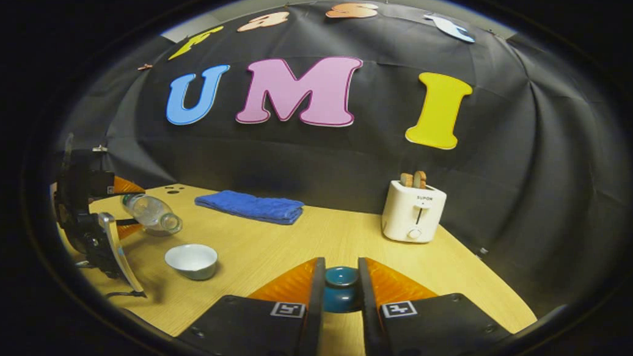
is pixel (196, 241) behind the dark blue teacup lid located at (340, 281) depth-wise
True or false? Answer: true
is pixel (228, 255) behind pixel (221, 100) depth-wise
True or false? Answer: false
is pixel (370, 319) behind pixel (486, 188) depth-wise
True or false? Answer: false
is pixel (456, 119) behind pixel (215, 128) depth-wise
True or false? Answer: false
distance from pixel (456, 119) to the dark blue teacup lid located at (340, 281)? Answer in centimeters. Leave out the unit. Answer: 58.7
How much distance lies between pixel (221, 100) and pixel (228, 255), point to point? Answer in centimeters. Leave out the unit. Answer: 57.1
Work out how far pixel (196, 241) is from pixel (486, 188). Answer in centimeters. Leave out the unit. Answer: 84.5
